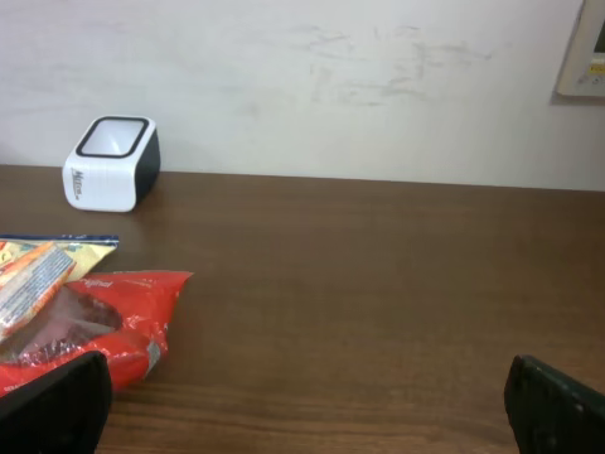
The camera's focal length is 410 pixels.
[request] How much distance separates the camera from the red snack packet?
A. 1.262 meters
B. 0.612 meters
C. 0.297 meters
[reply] C
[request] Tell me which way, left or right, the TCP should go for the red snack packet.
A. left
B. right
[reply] A
